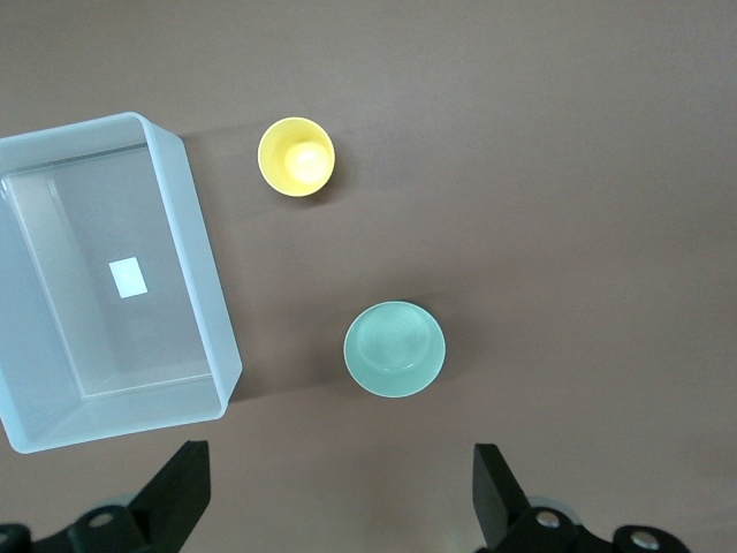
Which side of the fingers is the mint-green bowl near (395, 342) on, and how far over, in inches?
1.6 inches to the right.
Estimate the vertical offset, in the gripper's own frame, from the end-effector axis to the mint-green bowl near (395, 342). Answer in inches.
2.1 inches down.
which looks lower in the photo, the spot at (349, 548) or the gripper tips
The spot at (349, 548).
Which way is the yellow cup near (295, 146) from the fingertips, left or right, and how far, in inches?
3.1 inches to the left.
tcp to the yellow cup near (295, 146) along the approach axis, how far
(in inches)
14.5 inches.
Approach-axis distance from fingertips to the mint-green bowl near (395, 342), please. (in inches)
16.0 inches.
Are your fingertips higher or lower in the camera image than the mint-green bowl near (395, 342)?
Lower.
